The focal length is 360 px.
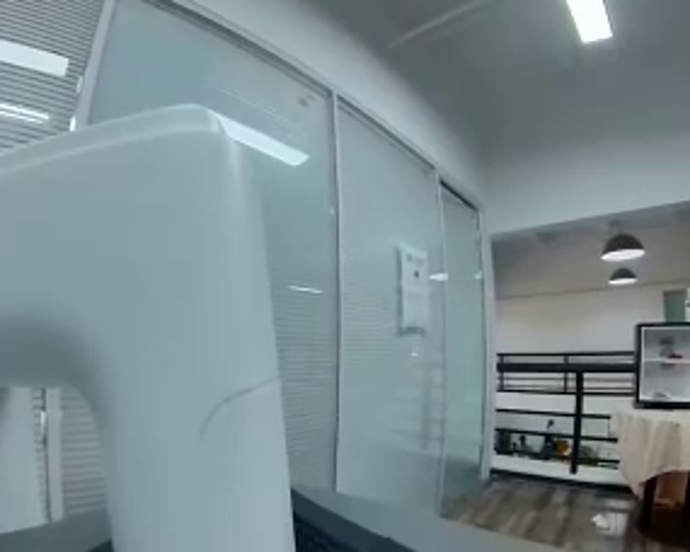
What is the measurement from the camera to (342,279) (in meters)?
1.589

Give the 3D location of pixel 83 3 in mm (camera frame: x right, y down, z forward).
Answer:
(-763, -900, 820)

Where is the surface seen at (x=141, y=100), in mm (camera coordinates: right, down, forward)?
(-593, -556, 948)

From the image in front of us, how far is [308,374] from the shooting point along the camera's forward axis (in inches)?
53.97

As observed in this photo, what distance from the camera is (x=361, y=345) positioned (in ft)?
5.445

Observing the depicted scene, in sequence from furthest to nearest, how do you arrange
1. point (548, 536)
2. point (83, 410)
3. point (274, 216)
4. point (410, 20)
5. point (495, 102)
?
point (495, 102) > point (410, 20) > point (548, 536) > point (274, 216) > point (83, 410)

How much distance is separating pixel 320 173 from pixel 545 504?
8.853ft

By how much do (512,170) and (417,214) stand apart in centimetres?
163.7

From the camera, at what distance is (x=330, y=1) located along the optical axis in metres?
1.908

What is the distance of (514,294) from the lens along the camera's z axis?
5381mm

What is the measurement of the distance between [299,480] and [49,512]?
2.915ft

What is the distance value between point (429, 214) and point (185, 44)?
5.733ft

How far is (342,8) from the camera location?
1.995m

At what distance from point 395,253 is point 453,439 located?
142.6 centimetres

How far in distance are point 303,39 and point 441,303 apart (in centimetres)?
172.4

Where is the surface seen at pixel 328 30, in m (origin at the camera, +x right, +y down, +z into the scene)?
(-0.035, -1.331, 1.819)

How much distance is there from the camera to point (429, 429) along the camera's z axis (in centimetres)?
216.6

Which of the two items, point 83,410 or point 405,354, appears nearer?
point 83,410

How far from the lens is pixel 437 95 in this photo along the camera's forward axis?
2877 mm

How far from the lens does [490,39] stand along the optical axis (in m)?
2.782

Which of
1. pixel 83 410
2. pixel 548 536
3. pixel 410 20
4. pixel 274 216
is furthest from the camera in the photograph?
pixel 410 20
